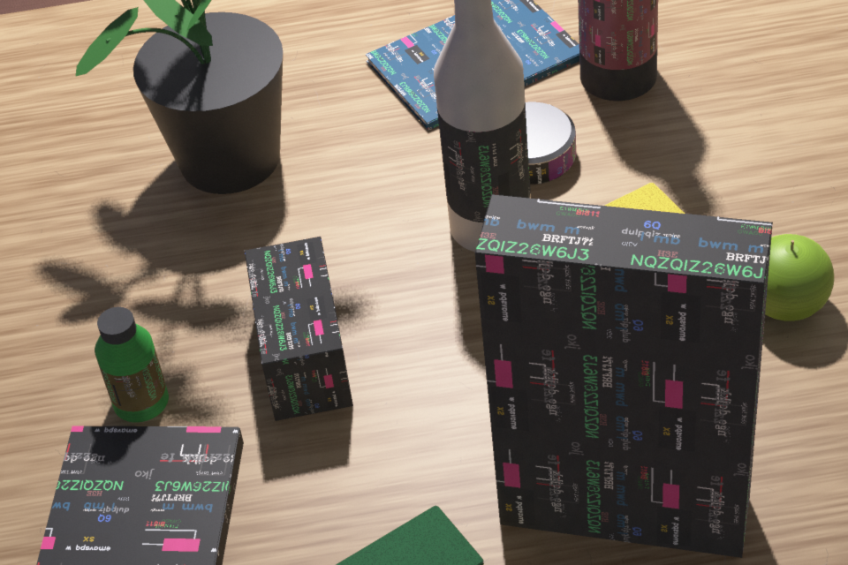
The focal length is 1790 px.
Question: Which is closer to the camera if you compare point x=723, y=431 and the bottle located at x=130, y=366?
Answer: point x=723, y=431

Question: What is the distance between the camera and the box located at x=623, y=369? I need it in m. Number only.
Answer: 1.25

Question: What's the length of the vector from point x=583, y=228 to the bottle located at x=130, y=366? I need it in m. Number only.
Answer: 0.46

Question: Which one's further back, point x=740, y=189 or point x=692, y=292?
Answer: point x=740, y=189

